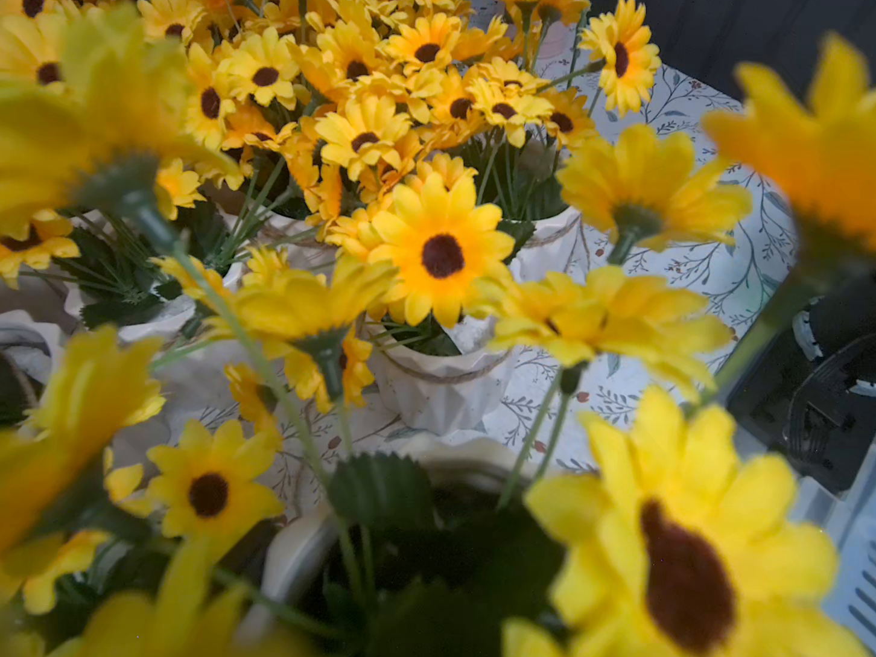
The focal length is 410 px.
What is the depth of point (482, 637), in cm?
6.2
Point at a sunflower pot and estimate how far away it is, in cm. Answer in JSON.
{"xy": [443, 391], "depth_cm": 21.1}
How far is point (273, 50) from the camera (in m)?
0.180
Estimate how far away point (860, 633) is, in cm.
20.4
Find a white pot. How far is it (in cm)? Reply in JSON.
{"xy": [544, 256], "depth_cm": 25.1}
